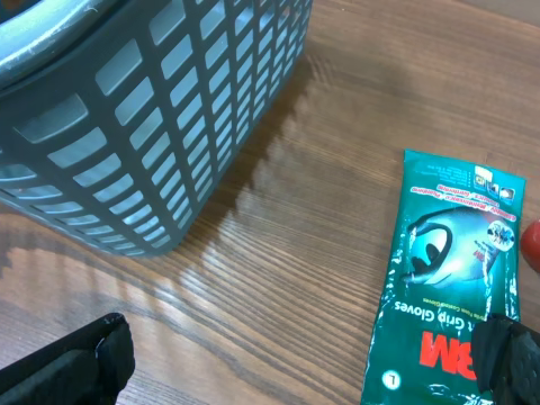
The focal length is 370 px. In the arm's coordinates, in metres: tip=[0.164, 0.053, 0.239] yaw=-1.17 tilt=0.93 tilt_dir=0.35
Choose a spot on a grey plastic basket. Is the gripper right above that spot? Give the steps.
Grey plastic basket: pixel (100, 124)
Where the gripper would land: (287, 373)
Gap right in the picture ≈ -0.092 m
Gap up in the picture ≈ 0.094 m
Picture right, in the arm's axes = (cos(yaw), sin(yaw)) = (cos(-1.17), sin(-1.17)) = (0.390, -0.921)
Picture up, in the arm's axes = (-sin(yaw), cos(yaw)) = (0.921, 0.390)
Move = gap right × picture right + gap up × picture up = -0.092 × (0.390, -0.921) + 0.094 × (0.921, 0.390) = (0.051, 0.121) m
Goal = tip + move = (0.164, 0.053) + (0.051, 0.121) = (0.215, 0.174) m
Distance to move = √(0.051² + 0.121²) = 0.131 m
Lined up (within 0.02 m)? 0.131 ≥ 0.02, so no
